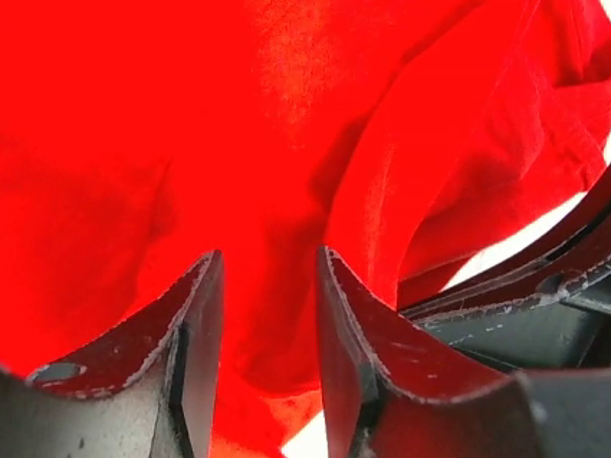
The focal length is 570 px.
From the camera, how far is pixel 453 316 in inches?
7.57

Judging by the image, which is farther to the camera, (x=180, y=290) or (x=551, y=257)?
(x=551, y=257)

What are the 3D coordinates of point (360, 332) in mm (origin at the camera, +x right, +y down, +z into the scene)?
(8, 16, 90)

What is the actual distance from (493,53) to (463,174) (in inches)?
1.79

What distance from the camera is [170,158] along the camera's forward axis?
6.05 inches

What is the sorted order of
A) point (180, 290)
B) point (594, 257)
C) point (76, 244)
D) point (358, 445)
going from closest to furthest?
point (358, 445) → point (180, 290) → point (76, 244) → point (594, 257)

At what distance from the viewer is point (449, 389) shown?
4.0 cm

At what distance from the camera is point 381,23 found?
178 millimetres

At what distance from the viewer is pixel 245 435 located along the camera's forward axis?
18.5 centimetres

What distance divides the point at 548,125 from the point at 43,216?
206 mm

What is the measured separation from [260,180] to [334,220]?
0.100 feet

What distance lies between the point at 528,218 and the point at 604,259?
87 millimetres

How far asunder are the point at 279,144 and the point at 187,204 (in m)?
0.03

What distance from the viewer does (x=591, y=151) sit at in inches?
10.57

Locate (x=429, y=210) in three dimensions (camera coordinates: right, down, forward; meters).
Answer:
(0.046, -0.007, 0.215)

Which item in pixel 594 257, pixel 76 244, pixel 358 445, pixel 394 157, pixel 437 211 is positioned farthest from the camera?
pixel 437 211

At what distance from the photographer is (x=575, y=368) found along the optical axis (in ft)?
0.60

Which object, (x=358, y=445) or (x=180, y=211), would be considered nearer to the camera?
(x=358, y=445)

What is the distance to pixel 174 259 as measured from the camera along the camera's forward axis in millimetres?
160

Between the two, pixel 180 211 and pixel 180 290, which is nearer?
pixel 180 290

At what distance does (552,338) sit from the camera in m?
0.18

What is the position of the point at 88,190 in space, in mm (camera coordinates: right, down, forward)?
(-58, -10, 146)

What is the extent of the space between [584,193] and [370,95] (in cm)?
17.0
